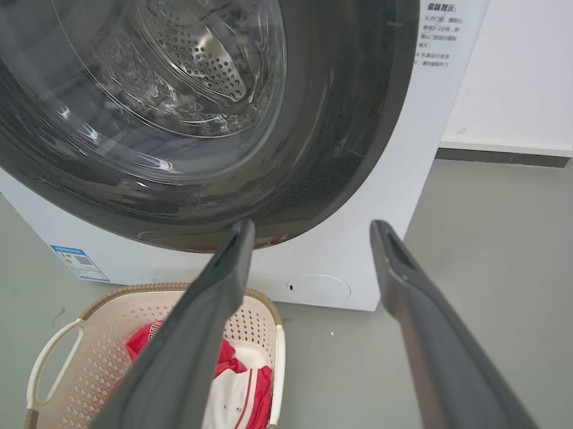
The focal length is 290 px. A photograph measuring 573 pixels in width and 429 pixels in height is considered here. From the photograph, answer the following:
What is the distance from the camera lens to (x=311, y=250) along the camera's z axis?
0.444 meters

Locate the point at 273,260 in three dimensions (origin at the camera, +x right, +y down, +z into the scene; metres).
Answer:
(-0.022, 0.072, 0.477)

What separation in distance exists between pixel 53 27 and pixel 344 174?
1.105ft

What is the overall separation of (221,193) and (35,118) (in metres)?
0.222

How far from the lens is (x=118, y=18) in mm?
303

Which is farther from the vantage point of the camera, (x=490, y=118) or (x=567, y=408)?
(x=490, y=118)

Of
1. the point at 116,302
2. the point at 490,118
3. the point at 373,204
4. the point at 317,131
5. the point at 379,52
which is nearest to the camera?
the point at 379,52

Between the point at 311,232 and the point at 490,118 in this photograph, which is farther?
the point at 490,118

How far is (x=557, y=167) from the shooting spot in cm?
88.1

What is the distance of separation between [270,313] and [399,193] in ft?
0.835

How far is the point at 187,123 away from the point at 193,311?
1.091 feet

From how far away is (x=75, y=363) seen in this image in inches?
16.86

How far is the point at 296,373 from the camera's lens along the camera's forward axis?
20.23 inches

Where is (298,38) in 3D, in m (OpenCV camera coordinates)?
(0.009, -0.138, 0.227)

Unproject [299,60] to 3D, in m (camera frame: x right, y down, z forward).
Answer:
(0.011, -0.126, 0.238)

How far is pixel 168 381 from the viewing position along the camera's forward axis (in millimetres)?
63

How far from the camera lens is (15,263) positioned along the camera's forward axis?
28.88 inches

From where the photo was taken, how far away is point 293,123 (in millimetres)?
278

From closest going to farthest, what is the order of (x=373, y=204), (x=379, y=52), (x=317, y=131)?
1. (x=379, y=52)
2. (x=317, y=131)
3. (x=373, y=204)

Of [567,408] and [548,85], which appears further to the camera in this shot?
[548,85]

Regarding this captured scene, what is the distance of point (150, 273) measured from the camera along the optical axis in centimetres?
57.3

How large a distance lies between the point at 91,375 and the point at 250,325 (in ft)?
0.800

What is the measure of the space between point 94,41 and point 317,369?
0.561 m
